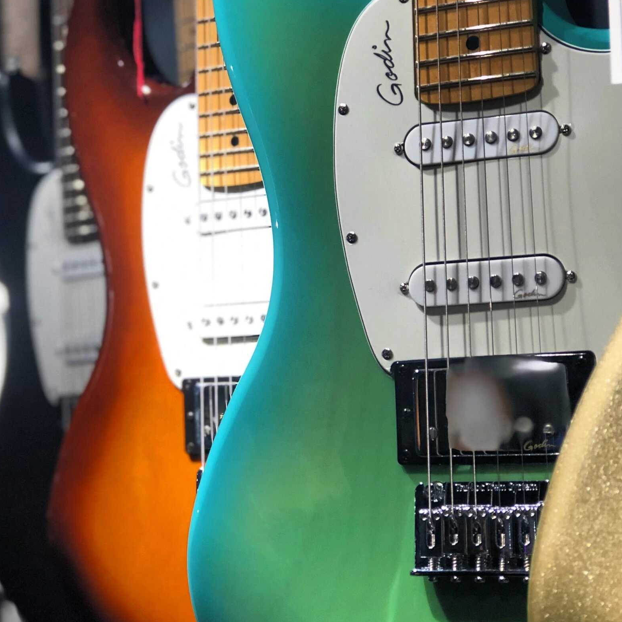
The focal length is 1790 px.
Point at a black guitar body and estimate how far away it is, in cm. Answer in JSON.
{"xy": [23, 430], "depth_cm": 120.2}
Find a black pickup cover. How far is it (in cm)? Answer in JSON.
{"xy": [438, 420], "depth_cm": 78.1}
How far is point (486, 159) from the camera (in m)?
0.799
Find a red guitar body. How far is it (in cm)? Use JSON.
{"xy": [126, 392], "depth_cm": 99.8}
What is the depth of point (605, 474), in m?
0.651
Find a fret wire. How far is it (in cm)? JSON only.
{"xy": [476, 54], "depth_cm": 80.9}
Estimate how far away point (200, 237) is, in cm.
96.9
